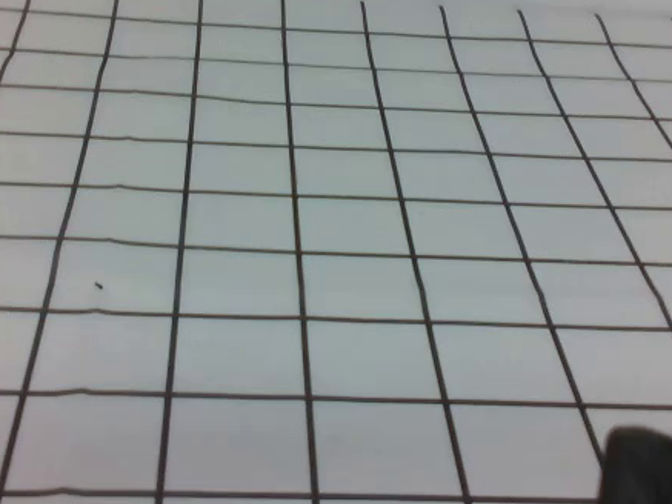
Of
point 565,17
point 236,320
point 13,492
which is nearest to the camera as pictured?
point 13,492

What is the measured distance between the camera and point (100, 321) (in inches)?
15.42

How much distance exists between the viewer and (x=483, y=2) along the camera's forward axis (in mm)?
666

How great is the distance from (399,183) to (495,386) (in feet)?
0.47

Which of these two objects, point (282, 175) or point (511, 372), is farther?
point (282, 175)

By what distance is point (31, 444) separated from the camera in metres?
0.34

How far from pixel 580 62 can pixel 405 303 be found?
0.926ft

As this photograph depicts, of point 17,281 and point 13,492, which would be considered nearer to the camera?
point 13,492

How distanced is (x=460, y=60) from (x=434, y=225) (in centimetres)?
17.8

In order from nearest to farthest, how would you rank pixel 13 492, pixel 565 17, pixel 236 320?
pixel 13 492 < pixel 236 320 < pixel 565 17

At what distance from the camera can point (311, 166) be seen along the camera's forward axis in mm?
495

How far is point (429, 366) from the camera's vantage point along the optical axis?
392 millimetres

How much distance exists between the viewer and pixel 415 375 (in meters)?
0.39

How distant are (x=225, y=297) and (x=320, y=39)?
255 mm

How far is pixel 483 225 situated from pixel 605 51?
233 millimetres

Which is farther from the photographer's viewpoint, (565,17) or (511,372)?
(565,17)

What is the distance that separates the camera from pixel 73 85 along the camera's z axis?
0.54 meters

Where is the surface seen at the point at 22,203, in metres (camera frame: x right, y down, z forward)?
(-0.152, -0.023, 0.448)

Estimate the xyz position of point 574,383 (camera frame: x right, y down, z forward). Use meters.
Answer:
(0.099, 0.055, 0.396)

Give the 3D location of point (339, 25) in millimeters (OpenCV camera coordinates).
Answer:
(2, -152, 623)

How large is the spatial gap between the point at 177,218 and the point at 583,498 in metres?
0.22

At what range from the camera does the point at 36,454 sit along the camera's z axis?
337 millimetres

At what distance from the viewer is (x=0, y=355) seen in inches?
14.64
